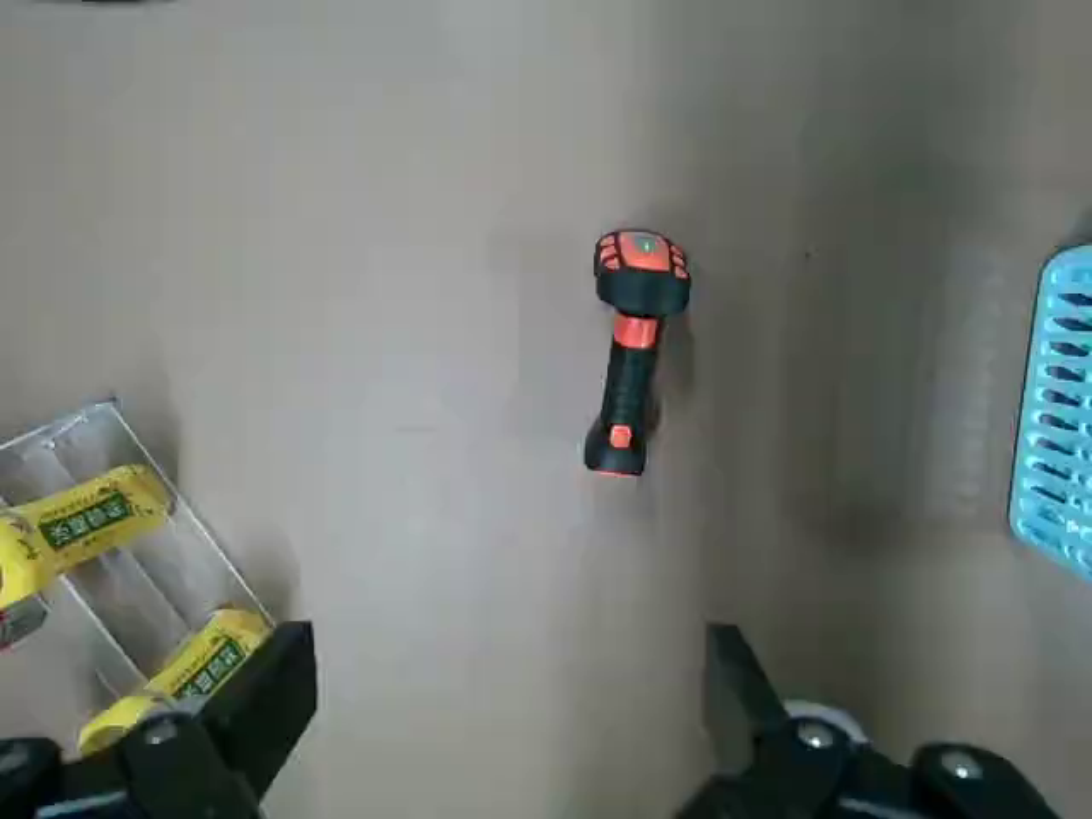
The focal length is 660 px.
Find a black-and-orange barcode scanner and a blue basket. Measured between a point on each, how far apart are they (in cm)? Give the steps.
Black-and-orange barcode scanner: pixel (642, 277), depth ≈ 47.7 cm
Blue basket: pixel (1051, 468), depth ≈ 53.9 cm
Difference across the image ≈ 37.5 cm
Depth difference = 53.9 - 47.7 = 6.2 cm
Distance = sqrt(difference across the image^2 + depth difference^2) = sqrt(37.5^2 + 6.2^2) = 38.0 cm
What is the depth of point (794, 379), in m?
0.573
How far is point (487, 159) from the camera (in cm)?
54.8
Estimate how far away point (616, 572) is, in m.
0.602
